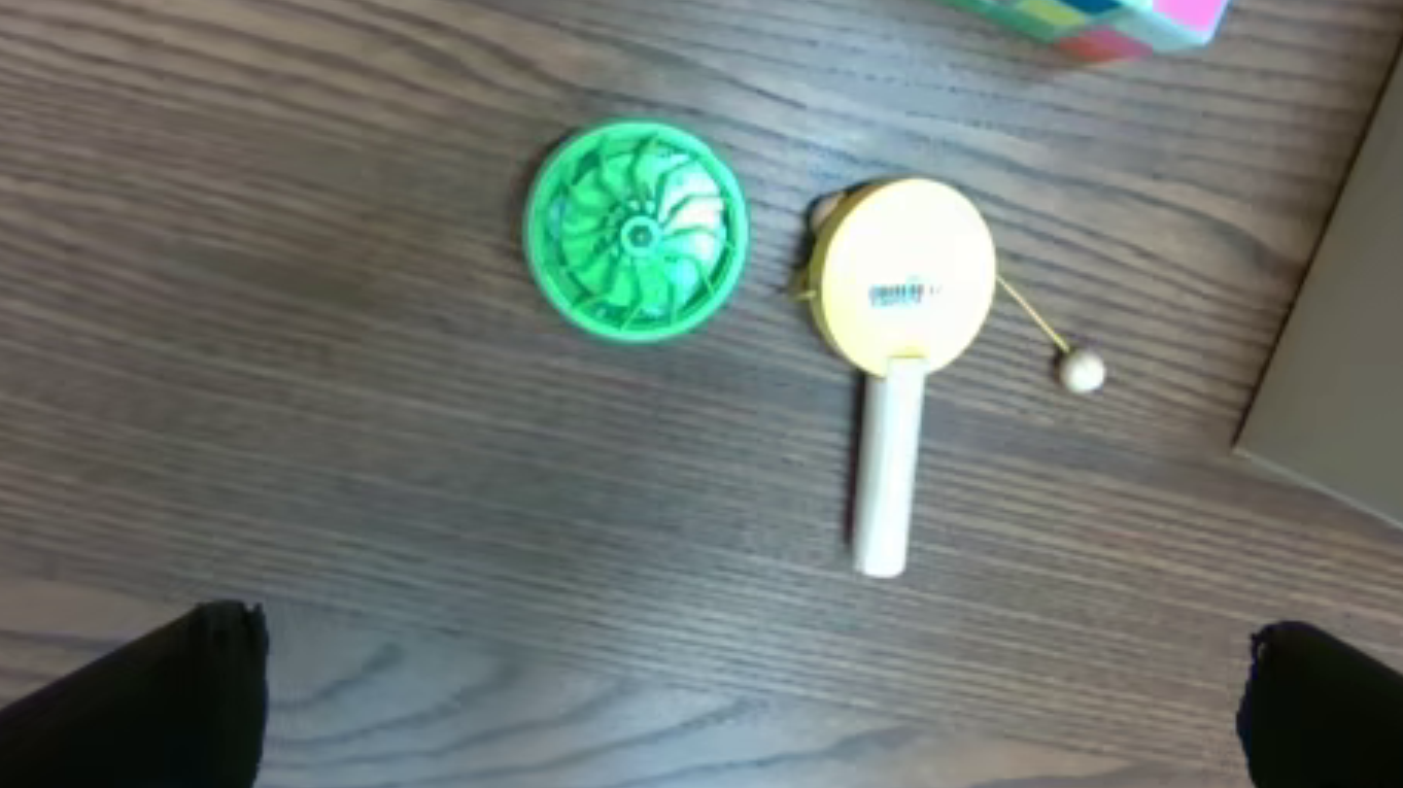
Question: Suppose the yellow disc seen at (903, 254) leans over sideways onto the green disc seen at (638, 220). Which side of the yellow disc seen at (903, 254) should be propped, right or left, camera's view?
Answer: left

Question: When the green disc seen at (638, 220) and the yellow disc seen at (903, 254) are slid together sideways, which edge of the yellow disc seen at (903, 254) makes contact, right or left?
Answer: left

